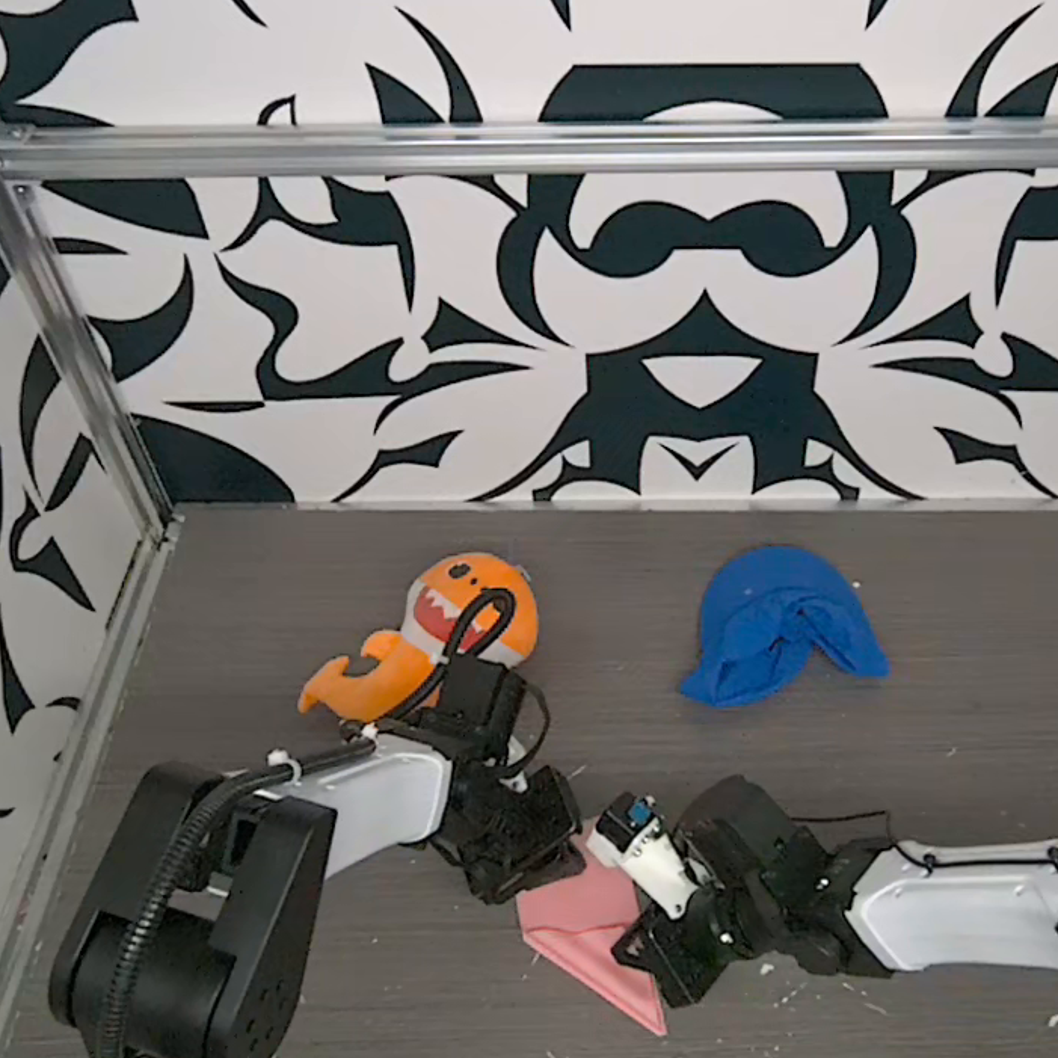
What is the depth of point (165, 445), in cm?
122.5
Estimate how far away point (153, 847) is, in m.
0.522
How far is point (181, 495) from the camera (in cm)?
128.4
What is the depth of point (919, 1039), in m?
0.878
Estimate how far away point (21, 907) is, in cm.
100.0
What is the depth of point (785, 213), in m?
1.032
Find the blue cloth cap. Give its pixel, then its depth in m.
(762, 616), 1.073 m
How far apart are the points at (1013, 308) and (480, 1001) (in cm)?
79.9
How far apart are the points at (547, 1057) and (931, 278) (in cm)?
77.6
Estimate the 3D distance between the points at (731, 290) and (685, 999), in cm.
64.8
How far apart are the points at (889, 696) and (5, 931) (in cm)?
82.2
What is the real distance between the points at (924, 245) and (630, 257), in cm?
27.3
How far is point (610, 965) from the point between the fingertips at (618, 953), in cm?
1.2
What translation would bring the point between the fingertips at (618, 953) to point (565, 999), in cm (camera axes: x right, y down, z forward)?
-4.1, 3.4, -1.0
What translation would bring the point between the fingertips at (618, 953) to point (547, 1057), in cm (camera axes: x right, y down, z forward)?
-5.3, 6.8, -3.9
